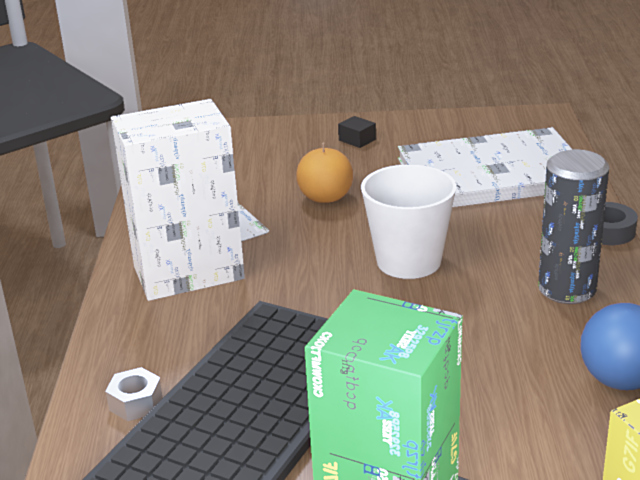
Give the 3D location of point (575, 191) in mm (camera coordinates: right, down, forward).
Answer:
(217, -41, 923)

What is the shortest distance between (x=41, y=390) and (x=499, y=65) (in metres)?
1.760

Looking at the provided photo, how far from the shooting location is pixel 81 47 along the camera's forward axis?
2.156 metres

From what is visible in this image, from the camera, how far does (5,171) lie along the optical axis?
8.814 feet

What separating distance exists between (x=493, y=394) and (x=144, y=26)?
2.904m

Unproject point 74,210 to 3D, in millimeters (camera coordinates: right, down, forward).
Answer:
(-565, -68, 2496)

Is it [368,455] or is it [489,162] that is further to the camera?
[489,162]

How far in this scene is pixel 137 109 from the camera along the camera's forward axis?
2225 millimetres

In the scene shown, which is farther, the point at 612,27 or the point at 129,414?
the point at 612,27

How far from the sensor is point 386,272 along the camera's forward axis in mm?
1043

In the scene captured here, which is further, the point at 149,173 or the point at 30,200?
the point at 30,200

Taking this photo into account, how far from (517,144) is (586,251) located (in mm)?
309

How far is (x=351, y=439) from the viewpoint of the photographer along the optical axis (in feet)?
2.106

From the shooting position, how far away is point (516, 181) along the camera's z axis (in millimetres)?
1162

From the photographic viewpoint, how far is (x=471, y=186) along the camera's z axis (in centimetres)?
115.6

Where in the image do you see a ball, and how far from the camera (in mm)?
[614,346], 840 mm

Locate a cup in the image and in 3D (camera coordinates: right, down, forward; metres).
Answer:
[408, 228], at (0.081, -0.011, 0.996)

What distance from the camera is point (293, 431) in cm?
82.6

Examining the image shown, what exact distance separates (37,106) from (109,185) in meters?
0.473
